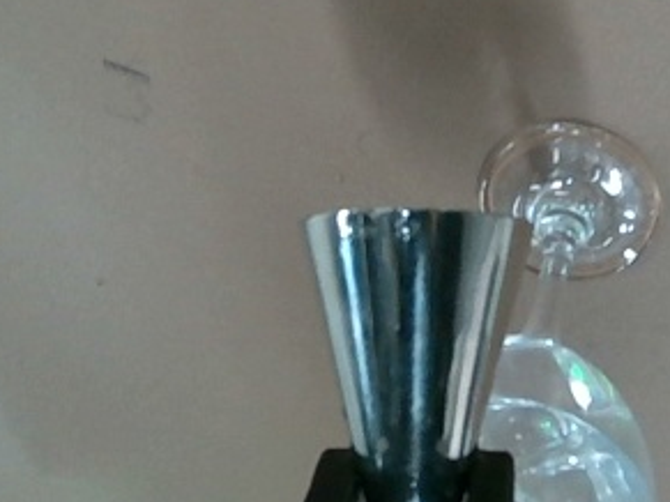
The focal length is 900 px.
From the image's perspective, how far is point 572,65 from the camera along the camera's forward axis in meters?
0.297

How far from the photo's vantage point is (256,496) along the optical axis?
505 millimetres

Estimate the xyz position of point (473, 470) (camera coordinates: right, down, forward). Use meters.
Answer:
(0.023, 0.037, 0.151)

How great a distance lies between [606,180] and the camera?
1.039 ft

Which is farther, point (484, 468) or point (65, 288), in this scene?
point (65, 288)

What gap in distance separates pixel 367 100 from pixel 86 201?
14.8cm

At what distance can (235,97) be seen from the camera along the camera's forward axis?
354 millimetres

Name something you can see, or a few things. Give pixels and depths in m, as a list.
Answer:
- steel jigger (401,344): 0.142 m

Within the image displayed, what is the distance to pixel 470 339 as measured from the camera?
14.4 centimetres

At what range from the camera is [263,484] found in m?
0.497

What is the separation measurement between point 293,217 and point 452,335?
242 mm

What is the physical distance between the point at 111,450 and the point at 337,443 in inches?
5.51

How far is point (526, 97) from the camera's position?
311 mm

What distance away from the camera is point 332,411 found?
444 mm

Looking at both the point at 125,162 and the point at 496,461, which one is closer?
the point at 496,461

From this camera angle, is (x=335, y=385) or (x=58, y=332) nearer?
(x=335, y=385)

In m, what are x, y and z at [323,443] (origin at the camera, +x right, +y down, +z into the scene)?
(-0.004, 0.096, 0.460)

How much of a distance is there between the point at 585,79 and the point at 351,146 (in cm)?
9.6
